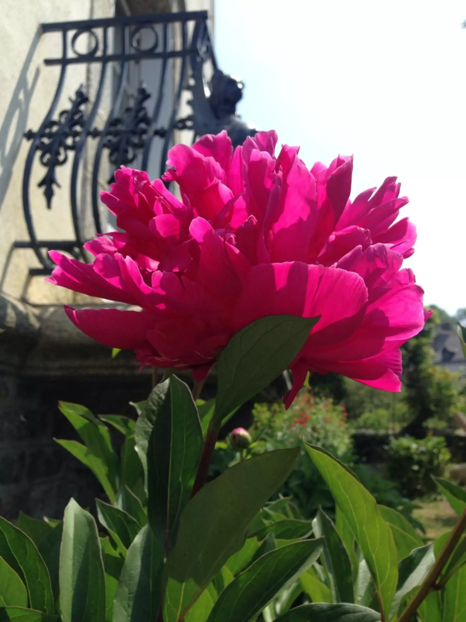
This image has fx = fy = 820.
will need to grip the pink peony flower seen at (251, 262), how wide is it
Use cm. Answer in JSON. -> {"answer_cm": 14.4}
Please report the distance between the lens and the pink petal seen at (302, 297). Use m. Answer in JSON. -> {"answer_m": 0.312}
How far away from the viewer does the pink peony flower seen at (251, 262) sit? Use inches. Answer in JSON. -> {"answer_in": 12.7}
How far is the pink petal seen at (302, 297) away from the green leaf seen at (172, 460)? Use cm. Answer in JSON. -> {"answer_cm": 8.6}
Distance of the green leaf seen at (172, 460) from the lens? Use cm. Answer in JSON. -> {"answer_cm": 33.3}
